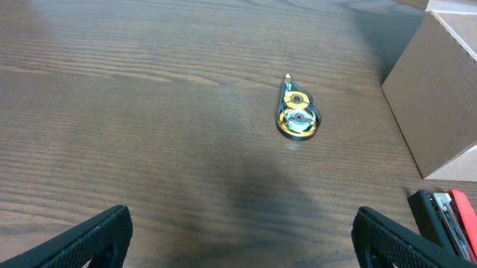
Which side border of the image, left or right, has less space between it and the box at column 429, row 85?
right

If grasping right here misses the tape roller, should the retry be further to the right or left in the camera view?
right

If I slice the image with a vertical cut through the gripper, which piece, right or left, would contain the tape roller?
right

